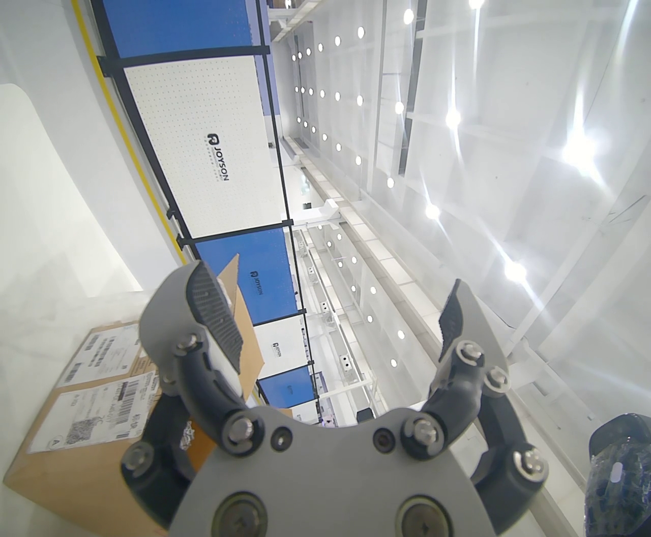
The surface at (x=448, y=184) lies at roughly 526 centimeters from the camera.
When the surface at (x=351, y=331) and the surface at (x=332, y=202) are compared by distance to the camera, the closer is the surface at (x=351, y=331).
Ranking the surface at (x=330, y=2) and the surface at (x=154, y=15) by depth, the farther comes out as the surface at (x=330, y=2).
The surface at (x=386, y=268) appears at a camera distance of 719 centimeters.
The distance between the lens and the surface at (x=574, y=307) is 333 centimeters.
